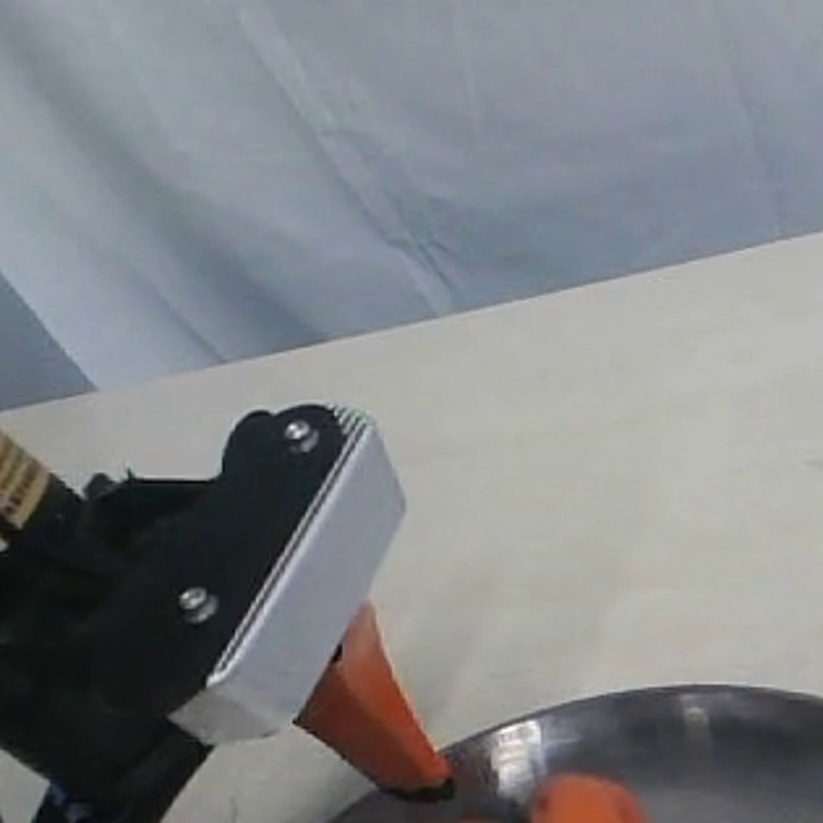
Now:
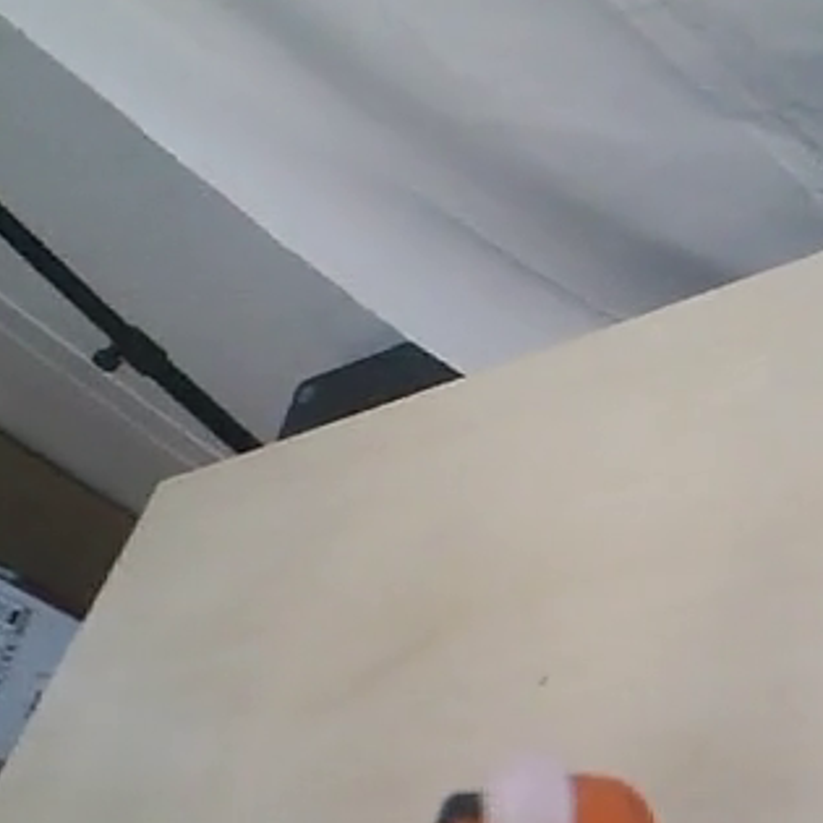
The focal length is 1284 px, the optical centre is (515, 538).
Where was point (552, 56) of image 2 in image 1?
[254, 156]
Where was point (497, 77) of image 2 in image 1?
[207, 164]
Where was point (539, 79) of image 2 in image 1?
[241, 174]
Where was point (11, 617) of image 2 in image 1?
out of view
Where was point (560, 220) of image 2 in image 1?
[237, 303]
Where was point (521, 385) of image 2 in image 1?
[154, 385]
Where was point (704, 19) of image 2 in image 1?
[374, 153]
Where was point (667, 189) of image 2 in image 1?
[328, 292]
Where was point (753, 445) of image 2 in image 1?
hidden
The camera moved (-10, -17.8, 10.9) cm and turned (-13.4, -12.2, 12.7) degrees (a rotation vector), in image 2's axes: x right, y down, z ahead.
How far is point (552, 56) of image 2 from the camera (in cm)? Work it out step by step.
Match in image 1: (254, 156)
Lens distortion: small
With the camera's turn undone = (254, 156) rotated by (13.4, 12.2, -12.7) degrees = (401, -140)
Shift in y = -140 − 56 = -196 px
Pixels from centre = -140 − 538 = -678 px
Depth = (focal length × move down − pixels from centre × move ahead) / shift = (1284 × (-17.8) − (-678) × 10.9) / (-196) = (-22855.2 − (-7390.2)) / (-196) = -15465 / (-196) = 78.9 cm
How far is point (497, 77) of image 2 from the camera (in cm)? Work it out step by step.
Match in image 1: (207, 164)
Lens distortion: small
With the camera's turn undone = (207, 164) rotated by (13.4, 12.2, -12.7) degrees = (357, -115)
Shift in y = -115 − 77 = -192 px
Pixels from centre = -115 − 538 = -653 px
Depth = (focal length × move down − pixels from centre × move ahead) / shift = (1284 × (-17.8) − (-653) × 10.9) / (-192) = (-22855.2 − (-7117.7)) / (-192) = -15737.5 / (-192) = 82.0 cm
